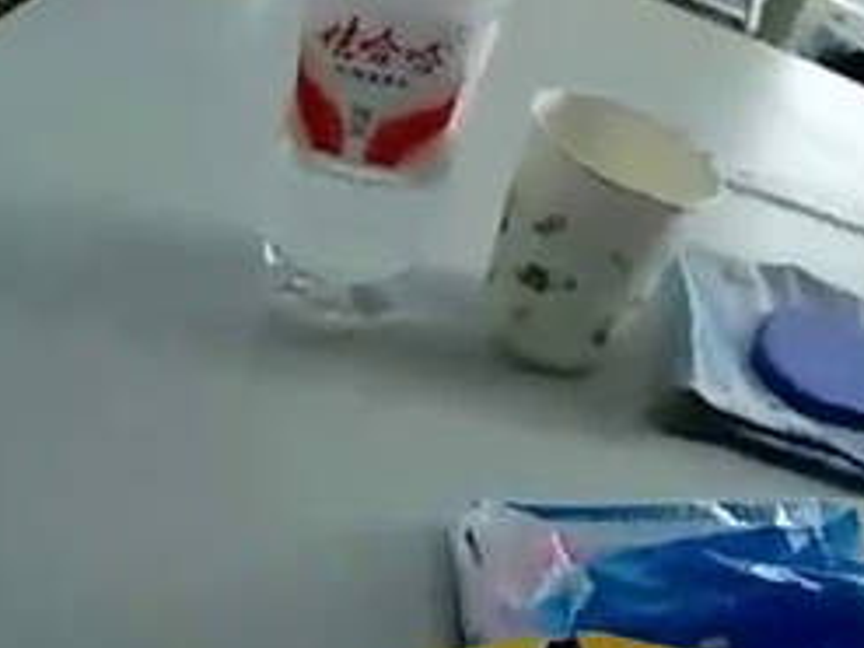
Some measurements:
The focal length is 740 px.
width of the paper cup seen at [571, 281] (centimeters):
5.3
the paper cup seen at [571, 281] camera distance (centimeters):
23.4
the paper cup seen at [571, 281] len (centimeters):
9.8
